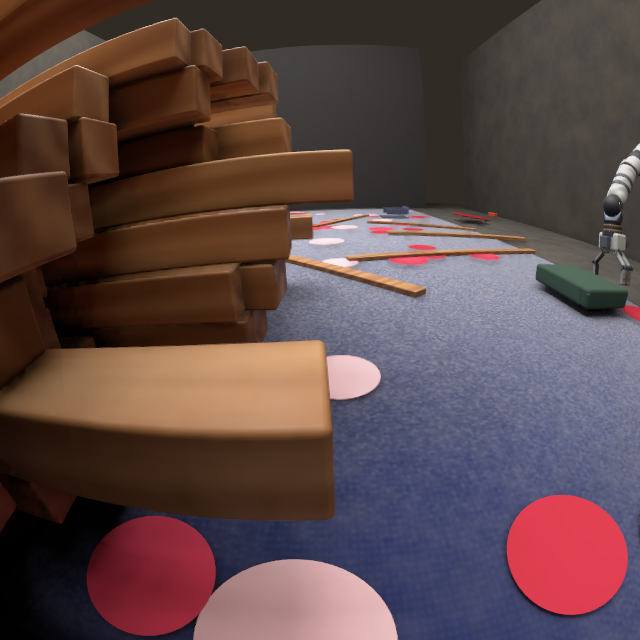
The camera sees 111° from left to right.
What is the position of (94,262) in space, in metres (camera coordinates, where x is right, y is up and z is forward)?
(-0.288, 0.073, 0.350)

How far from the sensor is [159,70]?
264 mm

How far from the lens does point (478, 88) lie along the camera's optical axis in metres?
3.055

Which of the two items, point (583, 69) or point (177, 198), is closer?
point (177, 198)

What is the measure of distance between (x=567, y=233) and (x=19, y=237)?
9.858 ft

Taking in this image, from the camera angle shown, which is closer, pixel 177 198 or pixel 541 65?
pixel 177 198

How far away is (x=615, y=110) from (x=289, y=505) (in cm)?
269.5

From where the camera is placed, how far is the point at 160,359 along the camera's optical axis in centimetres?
16.1

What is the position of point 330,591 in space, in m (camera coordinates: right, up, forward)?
(0.008, -0.212, 0.197)

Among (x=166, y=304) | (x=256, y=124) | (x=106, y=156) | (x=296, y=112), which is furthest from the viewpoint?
(x=296, y=112)

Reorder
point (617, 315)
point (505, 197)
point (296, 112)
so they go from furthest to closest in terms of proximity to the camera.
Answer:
point (296, 112) → point (505, 197) → point (617, 315)

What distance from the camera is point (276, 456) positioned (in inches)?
4.52

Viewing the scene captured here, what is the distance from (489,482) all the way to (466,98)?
4805 mm

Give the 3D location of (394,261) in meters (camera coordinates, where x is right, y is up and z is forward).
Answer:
(0.269, 0.211, 1.160)

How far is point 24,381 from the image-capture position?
13.6 cm

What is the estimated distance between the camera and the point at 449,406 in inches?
16.29

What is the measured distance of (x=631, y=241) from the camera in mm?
1401

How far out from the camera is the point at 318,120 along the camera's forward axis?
3518 mm

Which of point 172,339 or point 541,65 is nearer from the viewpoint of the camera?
point 172,339

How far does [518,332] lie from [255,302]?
536 millimetres

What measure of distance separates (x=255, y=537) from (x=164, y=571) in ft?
0.298

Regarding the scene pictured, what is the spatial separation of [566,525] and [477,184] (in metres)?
4.342

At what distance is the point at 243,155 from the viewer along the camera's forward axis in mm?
408
